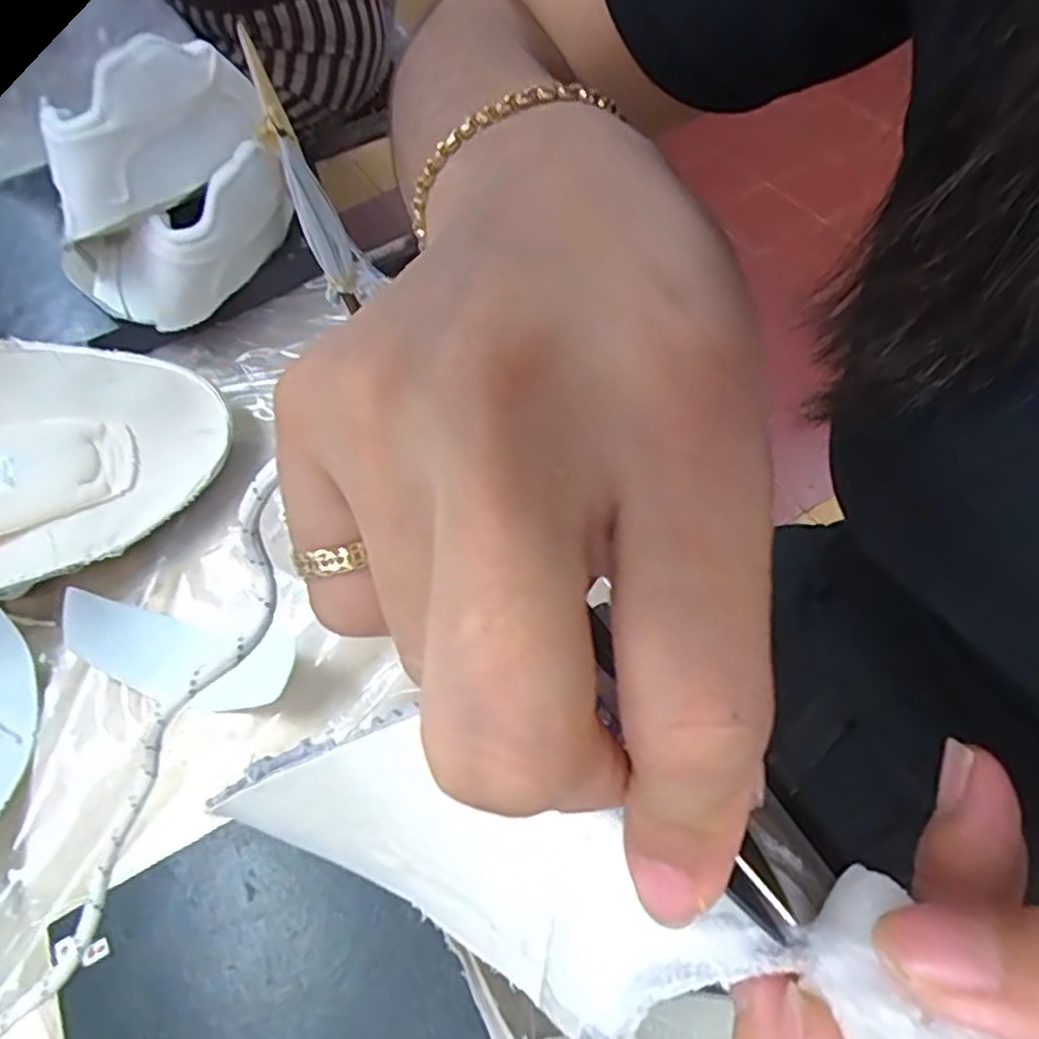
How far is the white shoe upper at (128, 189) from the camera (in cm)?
52.4
